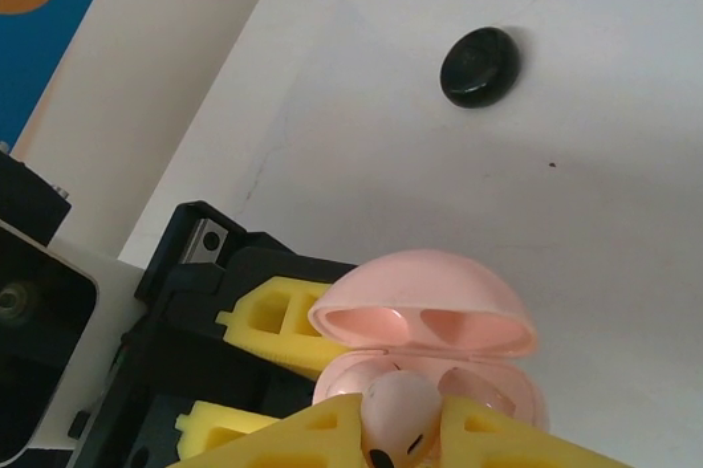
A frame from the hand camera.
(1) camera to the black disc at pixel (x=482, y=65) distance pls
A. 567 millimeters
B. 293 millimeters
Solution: B. 293 millimeters
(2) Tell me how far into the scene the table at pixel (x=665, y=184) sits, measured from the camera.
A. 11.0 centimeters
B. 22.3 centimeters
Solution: B. 22.3 centimeters
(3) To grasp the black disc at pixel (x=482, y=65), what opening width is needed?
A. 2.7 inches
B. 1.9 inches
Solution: B. 1.9 inches
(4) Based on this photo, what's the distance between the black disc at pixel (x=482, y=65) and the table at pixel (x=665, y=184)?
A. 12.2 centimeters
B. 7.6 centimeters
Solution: A. 12.2 centimeters
